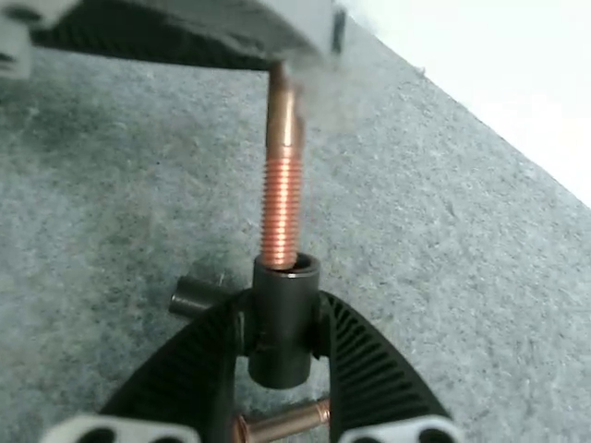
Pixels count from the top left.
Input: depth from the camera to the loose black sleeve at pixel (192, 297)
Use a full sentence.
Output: The distance from the camera to the loose black sleeve at pixel (192, 297) is 18.9 cm.
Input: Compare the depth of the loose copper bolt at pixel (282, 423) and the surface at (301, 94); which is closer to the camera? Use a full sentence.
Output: Between the loose copper bolt at pixel (282, 423) and the surface at (301, 94), the one that comes first in depth is the surface at (301, 94).
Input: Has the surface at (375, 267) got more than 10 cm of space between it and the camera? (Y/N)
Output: Y
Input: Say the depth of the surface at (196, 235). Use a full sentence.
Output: The distance from the camera to the surface at (196, 235) is 21.9 cm.
